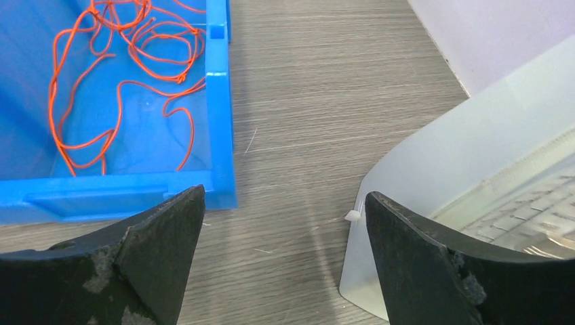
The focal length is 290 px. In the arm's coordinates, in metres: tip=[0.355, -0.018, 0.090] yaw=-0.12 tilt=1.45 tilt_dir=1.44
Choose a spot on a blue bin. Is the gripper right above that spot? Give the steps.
Blue bin: at (45, 196)
Where the gripper would land: (275, 242)
Error right in the image: about -0.128 m
Error up in the image: about 0.004 m
Image right, in the arm's axes = (cos(yaw), sin(yaw)) = (cos(-0.12), sin(-0.12)) = (0.993, -0.120)
Image up, in the arm's axes = (-sin(yaw), cos(yaw)) = (0.120, 0.993)
Move = error right * image right + error up * image up = -0.128 * (0.993, -0.120) + 0.004 * (0.120, 0.993) = (-0.127, 0.019) m
Goal = tip + move = (0.355, -0.018) + (-0.127, 0.019) = (0.228, 0.001) m
Length of the move = sqrt((-0.127)^2 + 0.019^2) = 0.128 m
Lined up (within 0.02 m)? 0.128 >= 0.02, so no
